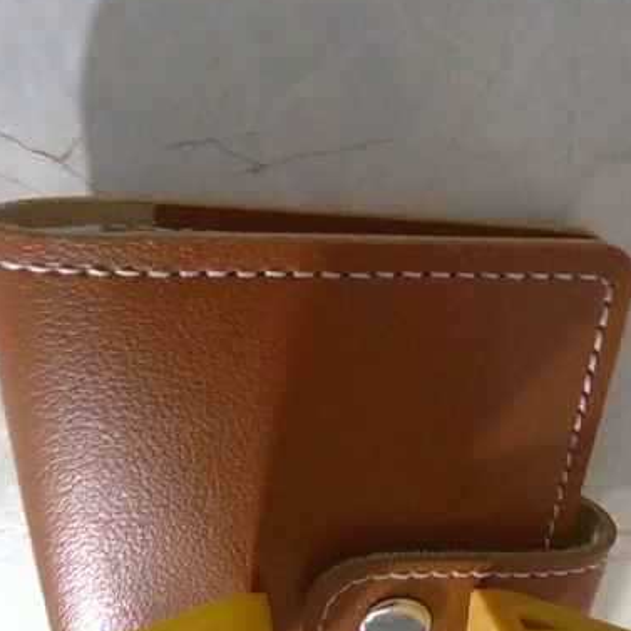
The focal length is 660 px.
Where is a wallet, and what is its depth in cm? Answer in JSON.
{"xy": [327, 412], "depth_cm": 7.9}
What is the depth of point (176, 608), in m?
0.089
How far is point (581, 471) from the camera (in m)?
0.088
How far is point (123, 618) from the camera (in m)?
0.090
